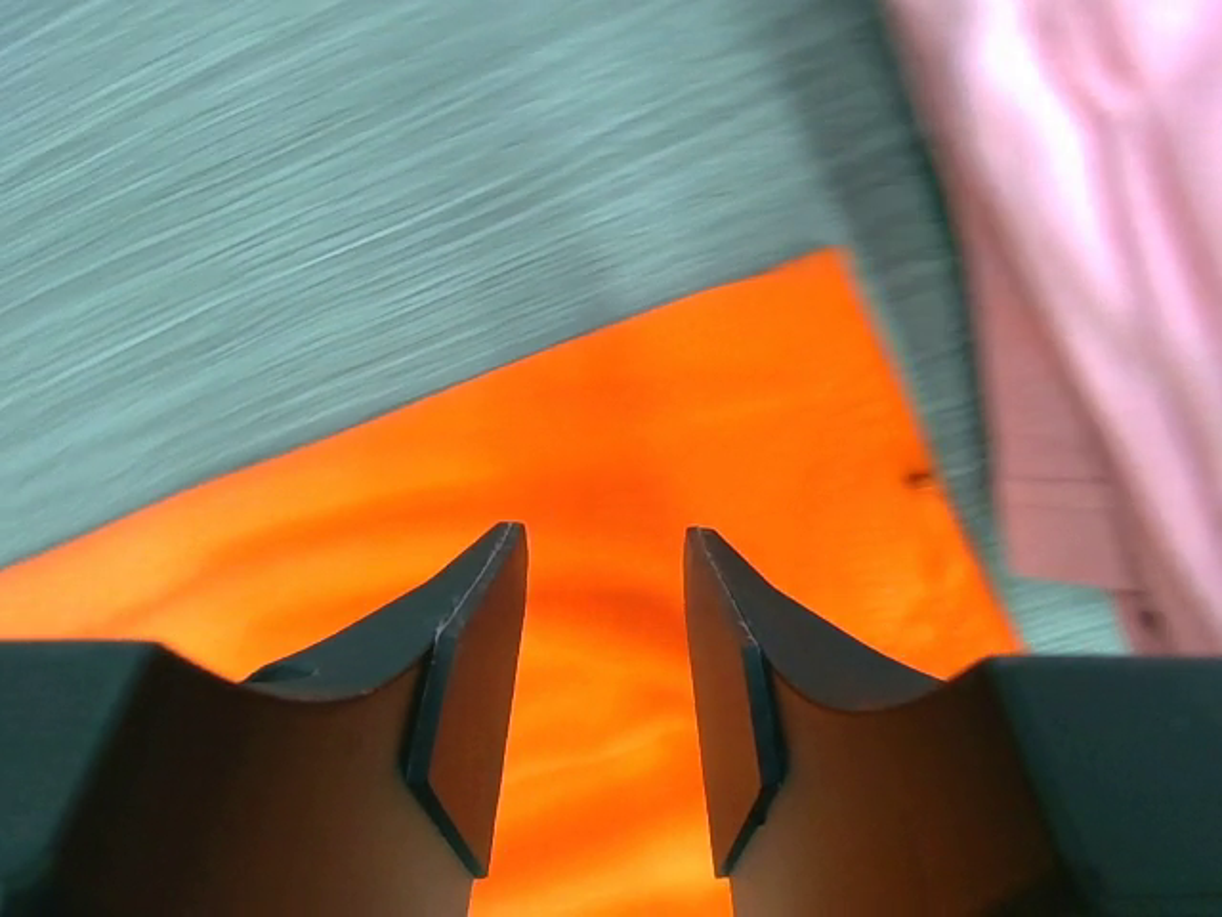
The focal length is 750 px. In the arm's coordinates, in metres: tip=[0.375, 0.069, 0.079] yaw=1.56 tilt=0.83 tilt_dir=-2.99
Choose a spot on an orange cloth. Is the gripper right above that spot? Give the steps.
Orange cloth: pixel (745, 411)
Where the gripper would land: (642, 507)
Gap right in the image ~ 0.029 m
Gap up in the image ~ 0.027 m
Image right, in the arm's axes = (cos(yaw), sin(yaw)) = (cos(1.56), sin(1.56)) = (0.011, 1.000)
Image up, in the arm's axes = (-sin(yaw), cos(yaw)) = (-1.000, 0.011)
Move = gap right * image right + gap up * image up = 0.029 * (0.011, 1.000) + 0.027 * (-1.000, 0.011) = (-0.027, 0.029) m
Goal = tip + move = (0.375, 0.069) + (-0.027, 0.029) = (0.348, 0.098) m
Length of the move = sqrt((-0.027)**2 + 0.029**2) = 0.040 m
Lined up (within 0.02 m)? 0.040 >= 0.02, so no
